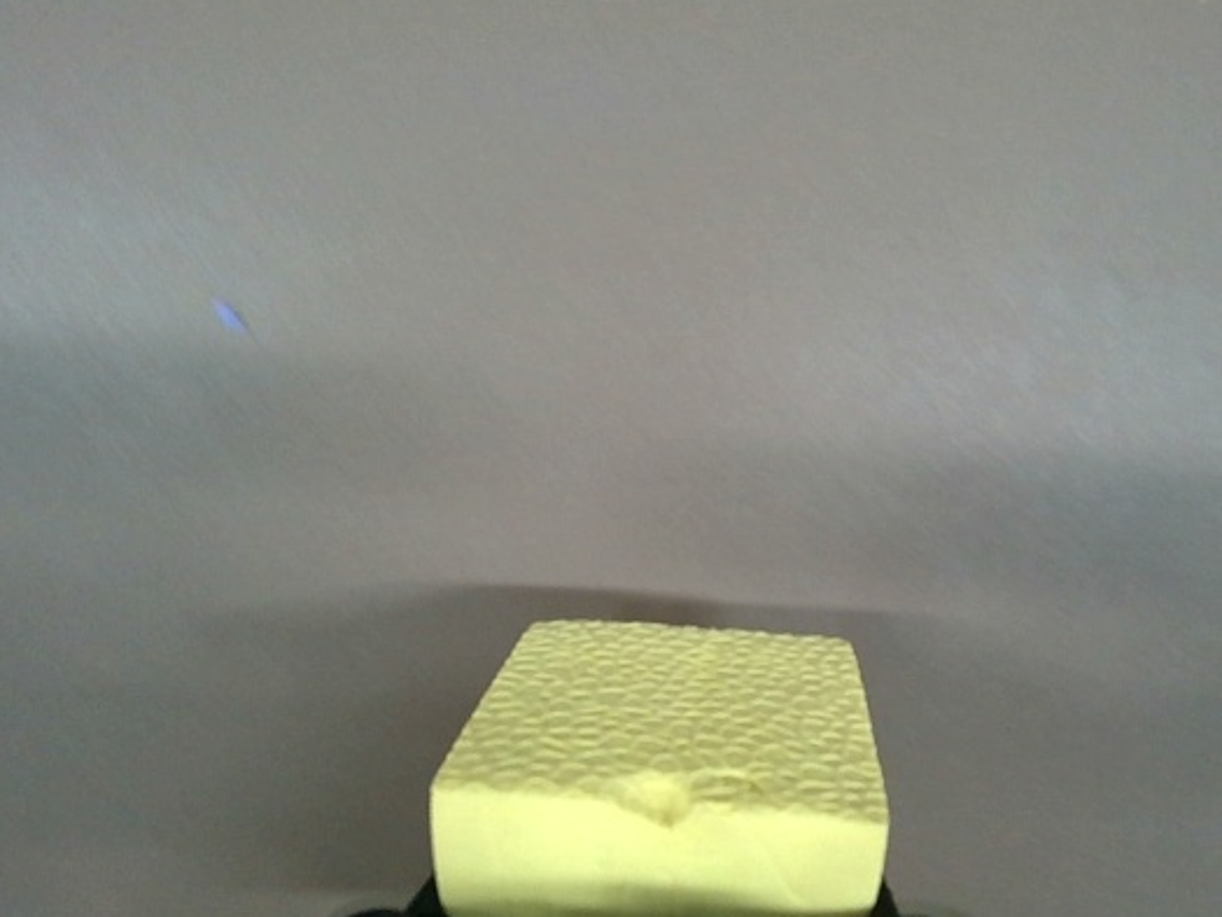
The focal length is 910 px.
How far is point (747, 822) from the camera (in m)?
0.114
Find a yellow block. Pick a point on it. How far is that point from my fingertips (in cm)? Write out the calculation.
Where the fingertips would meet: at (669, 881), depth ≈ 16.4 cm
Yellow block: at (663, 815), depth ≈ 11.6 cm
Ahead = object depth − fingertip depth = 11.6 − 16.4 = -4.8 cm
Right of the fingertips ≈ 0.2 cm
Down from the fingertips ≈ -2.7 cm
Total distance = √(ahead² + right² + down²) = √((-4.8)² + 0.2² + (-2.7)²) = 5.5 cm
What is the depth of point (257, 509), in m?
0.198
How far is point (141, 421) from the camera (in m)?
0.192
